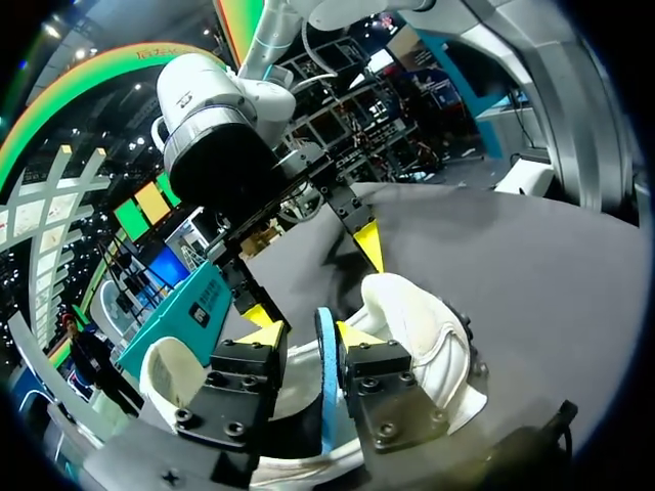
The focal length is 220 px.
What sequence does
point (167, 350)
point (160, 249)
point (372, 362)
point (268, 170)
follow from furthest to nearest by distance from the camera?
1. point (160, 249)
2. point (268, 170)
3. point (167, 350)
4. point (372, 362)

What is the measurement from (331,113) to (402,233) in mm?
2216

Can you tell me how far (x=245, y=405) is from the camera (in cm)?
4.8

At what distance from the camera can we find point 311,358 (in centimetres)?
13.7

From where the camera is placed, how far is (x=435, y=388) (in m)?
0.068

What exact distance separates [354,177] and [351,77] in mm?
1335

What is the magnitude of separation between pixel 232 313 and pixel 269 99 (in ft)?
1.649

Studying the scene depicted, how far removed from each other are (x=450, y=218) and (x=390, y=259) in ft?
0.386

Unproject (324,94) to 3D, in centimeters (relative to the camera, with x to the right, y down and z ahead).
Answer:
(6.7, -176.1, 210.7)

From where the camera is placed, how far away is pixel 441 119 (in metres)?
3.256

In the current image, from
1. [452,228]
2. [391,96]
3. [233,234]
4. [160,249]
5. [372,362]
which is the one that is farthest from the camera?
[160,249]

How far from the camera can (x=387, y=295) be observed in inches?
3.63

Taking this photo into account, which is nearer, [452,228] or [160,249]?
[452,228]

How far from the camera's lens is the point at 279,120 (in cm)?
27.7

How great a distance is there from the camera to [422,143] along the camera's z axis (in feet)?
7.637

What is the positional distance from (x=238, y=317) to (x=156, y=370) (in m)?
0.440

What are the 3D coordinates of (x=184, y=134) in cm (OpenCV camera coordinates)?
(-7.8, -6.4, 9.6)

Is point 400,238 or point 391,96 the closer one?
point 400,238

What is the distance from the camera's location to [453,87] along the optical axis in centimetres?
294.0

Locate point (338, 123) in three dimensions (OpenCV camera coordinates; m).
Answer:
(0.209, -1.340, 2.125)

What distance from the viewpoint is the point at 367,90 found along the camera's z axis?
6.701ft

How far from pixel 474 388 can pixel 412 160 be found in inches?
114.89

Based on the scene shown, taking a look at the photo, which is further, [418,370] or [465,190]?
[465,190]
